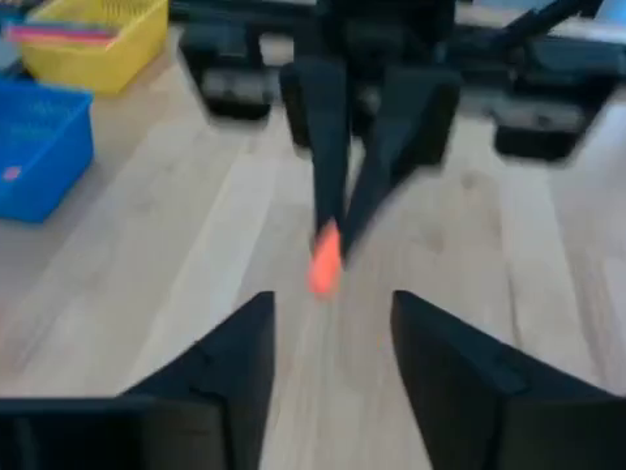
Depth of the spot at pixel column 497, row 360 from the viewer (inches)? 2.7 inches
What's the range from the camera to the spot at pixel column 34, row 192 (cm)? 29.6 centimetres
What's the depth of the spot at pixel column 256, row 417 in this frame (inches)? 3.1 inches
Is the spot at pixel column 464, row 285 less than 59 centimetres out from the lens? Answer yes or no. yes
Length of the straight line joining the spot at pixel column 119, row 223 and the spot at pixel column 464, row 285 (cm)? 26.6 centimetres
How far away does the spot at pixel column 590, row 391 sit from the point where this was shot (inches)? 2.4 inches
